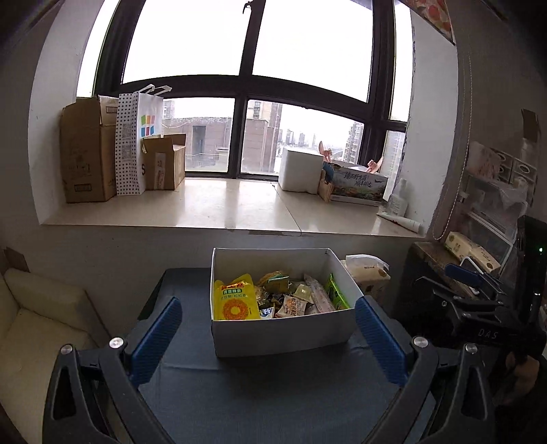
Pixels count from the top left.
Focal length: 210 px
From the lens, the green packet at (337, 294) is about 44.5 centimetres away.
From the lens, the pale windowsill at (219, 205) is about 66.2 centimetres away.
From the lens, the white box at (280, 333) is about 33.2 centimetres away.
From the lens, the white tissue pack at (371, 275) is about 50.9 centimetres away.
